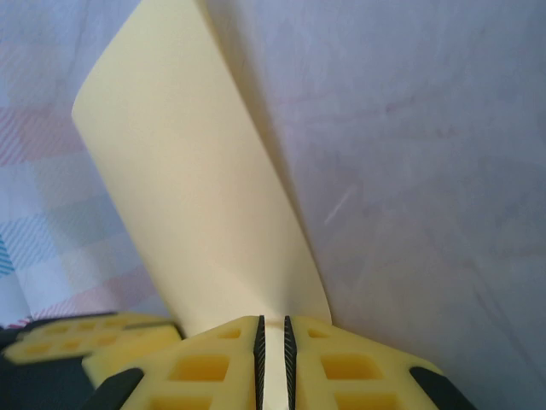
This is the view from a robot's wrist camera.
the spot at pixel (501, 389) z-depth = 2.5 inches
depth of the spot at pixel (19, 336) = 5.5 inches
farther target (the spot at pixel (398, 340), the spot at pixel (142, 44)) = the spot at pixel (142, 44)
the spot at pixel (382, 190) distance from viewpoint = 2.6 inches
